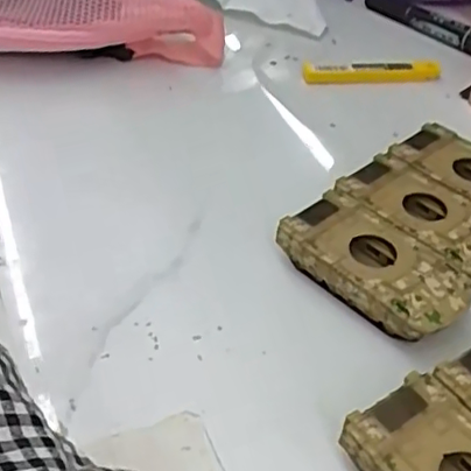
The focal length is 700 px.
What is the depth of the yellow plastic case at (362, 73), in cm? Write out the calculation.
Edges: (302, 74), (440, 71)
Physical size ≈ 10.4 cm
Size in pixels = √((440 - 302)² + (74 - 71)²) = 138 px
Distance = focal length × physical size / size in pixels = 700 × 10.4 / 138 = 52.8 cm
